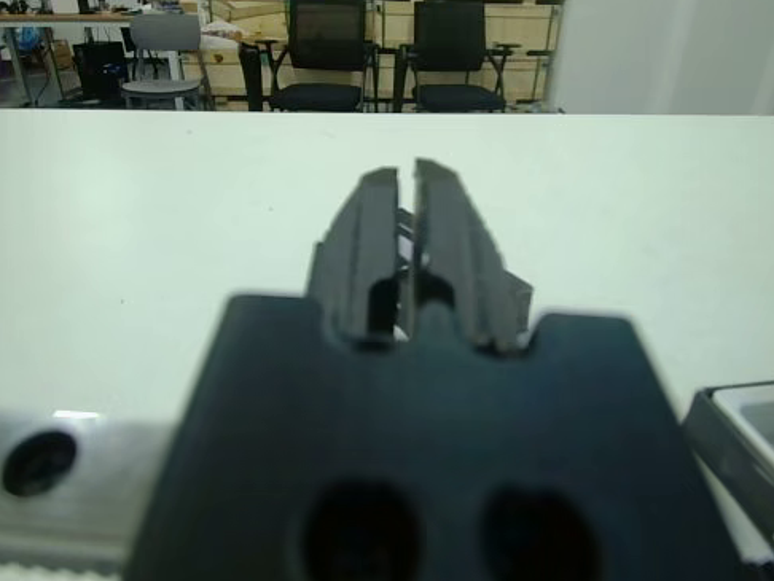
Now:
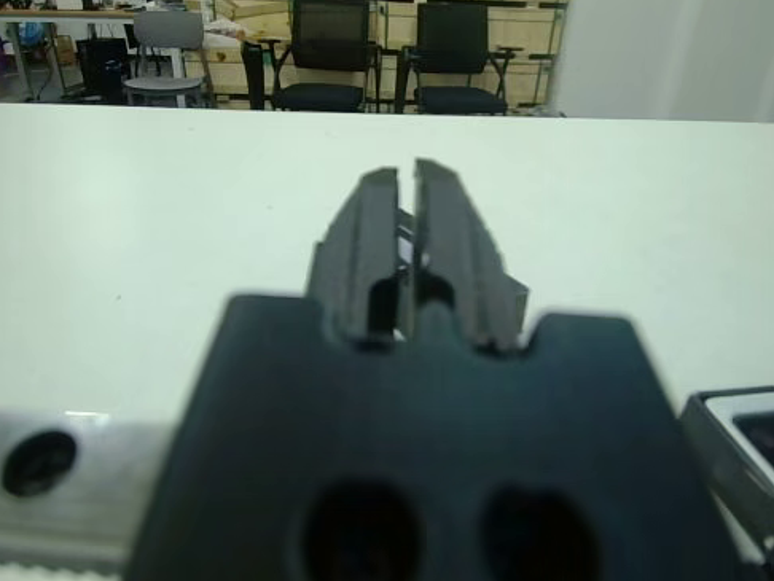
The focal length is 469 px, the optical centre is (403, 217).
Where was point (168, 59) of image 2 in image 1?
[165, 62]
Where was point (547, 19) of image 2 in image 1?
[544, 16]
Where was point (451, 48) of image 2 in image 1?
[448, 46]
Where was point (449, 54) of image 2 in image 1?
[447, 52]
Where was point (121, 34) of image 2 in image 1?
[118, 37]
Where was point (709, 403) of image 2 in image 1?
[716, 396]
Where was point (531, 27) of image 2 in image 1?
[528, 24]
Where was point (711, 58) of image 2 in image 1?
[708, 51]
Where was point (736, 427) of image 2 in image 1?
[745, 420]
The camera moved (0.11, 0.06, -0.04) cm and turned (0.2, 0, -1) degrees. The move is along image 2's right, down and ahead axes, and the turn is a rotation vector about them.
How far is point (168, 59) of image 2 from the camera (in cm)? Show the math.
In image 1: (165, 62)
Lens distortion: small
Without the rotation = (165, 62) rotated by (-0.2, 0, 1) degrees = (168, 60)
Parallax in y = 60 - 59 = 1 px, too small to triangulate
Depth by eye ≈ 318.7 cm
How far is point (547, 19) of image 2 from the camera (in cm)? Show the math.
In image 1: (544, 16)
Lens distortion: small
Without the rotation = (544, 16) rotated by (-0.2, 0, 1) degrees = (547, 20)
Parallax in y = 20 - 19 = 1 px, too small to triangulate
Depth by eye ≈ 315.4 cm
